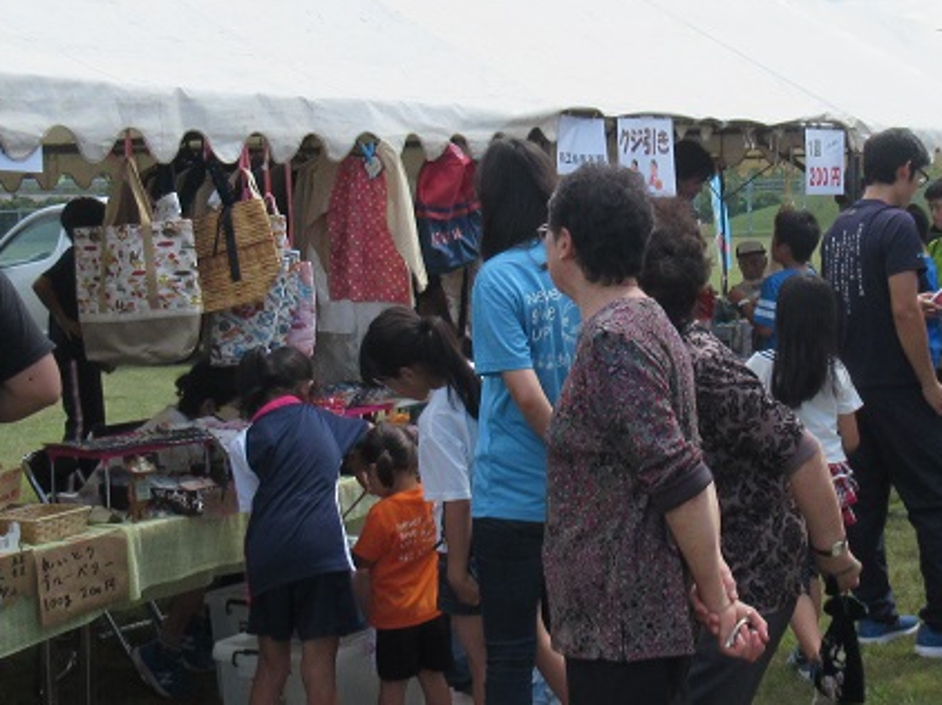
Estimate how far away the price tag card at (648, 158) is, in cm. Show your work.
Opposite edges: (651, 116), (651, 194)
True size ≈ 36.6 cm
Size in pixels = 194 - 116 = 78 px
Focal length ≈ 1560 px
Distance from the camera = focal length * true size / size in pixels = 1560 * 36.6 / 78 = 732.0 cm
